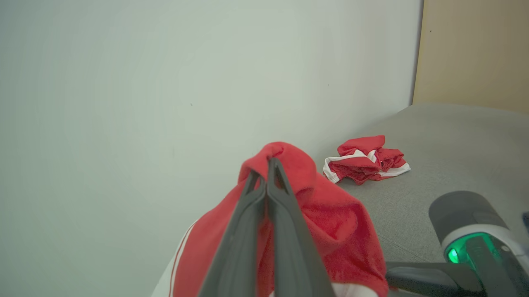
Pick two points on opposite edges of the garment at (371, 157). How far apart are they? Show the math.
True size ≈ 21.4 cm
Opposite edges: (323, 169), (400, 151)
Size in the image = sqrt((400 - 323)^2 + (169 - 151)^2) = 79 px
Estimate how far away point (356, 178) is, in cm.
50.8
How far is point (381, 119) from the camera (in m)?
1.192
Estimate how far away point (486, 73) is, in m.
0.848
